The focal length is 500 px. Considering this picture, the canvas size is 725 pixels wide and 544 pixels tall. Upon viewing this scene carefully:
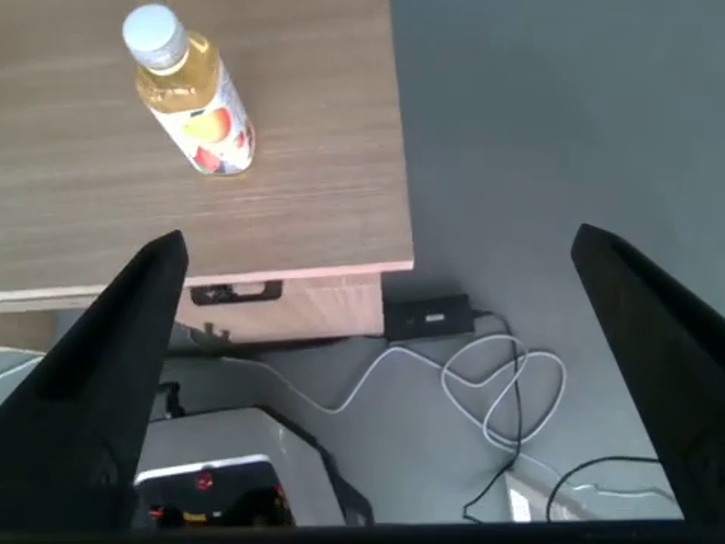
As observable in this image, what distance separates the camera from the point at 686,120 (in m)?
1.298

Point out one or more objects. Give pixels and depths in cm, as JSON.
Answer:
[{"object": "drink bottle", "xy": [192, 92], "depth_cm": 35.4}]

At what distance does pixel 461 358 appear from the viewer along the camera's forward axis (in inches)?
45.22

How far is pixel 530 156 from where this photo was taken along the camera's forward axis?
4.191 feet

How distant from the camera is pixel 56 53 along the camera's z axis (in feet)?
1.750

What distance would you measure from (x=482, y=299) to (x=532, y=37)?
0.754 m

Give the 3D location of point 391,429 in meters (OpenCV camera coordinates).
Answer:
(0.063, 0.354, 1.116)

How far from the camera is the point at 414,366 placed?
114.9cm

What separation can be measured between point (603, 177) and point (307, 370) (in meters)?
0.868

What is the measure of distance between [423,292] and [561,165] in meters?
0.479

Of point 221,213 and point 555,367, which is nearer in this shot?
point 221,213

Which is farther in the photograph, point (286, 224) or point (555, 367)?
point (555, 367)

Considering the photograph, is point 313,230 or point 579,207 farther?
point 579,207

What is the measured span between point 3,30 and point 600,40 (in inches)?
54.26

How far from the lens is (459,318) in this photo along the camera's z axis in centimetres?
112.4

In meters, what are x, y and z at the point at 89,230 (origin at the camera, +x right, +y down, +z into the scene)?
(-0.270, -0.041, 0.474)

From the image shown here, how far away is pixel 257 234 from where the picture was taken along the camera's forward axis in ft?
1.534

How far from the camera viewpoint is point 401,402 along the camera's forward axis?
113.0 centimetres
